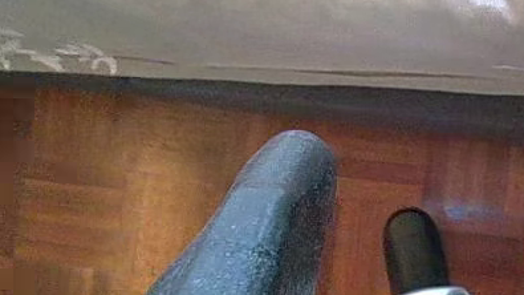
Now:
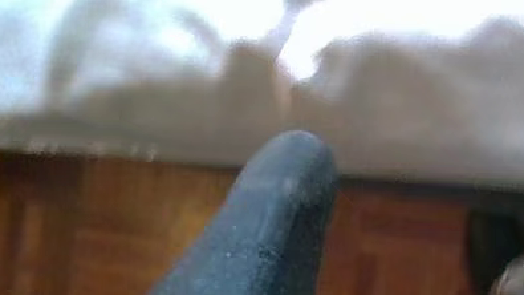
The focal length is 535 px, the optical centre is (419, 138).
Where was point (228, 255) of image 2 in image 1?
on the gripper
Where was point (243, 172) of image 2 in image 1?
on the gripper
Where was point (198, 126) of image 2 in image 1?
out of view
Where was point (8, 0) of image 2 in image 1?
out of view
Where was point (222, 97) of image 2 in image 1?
out of view
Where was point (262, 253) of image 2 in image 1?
on the gripper
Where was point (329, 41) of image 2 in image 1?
out of view
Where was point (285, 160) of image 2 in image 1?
on the gripper
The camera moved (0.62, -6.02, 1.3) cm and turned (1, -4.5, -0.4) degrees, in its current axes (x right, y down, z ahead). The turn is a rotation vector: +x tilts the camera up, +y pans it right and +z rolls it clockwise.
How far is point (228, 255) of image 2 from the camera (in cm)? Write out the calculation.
Match in image 1: it moves with the camera, so can't triangulate
Estimated depth ≈ 6.2 cm
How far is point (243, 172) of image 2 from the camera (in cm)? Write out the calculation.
Match in image 1: it moves with the camera, so can't triangulate
Estimated depth ≈ 8.3 cm
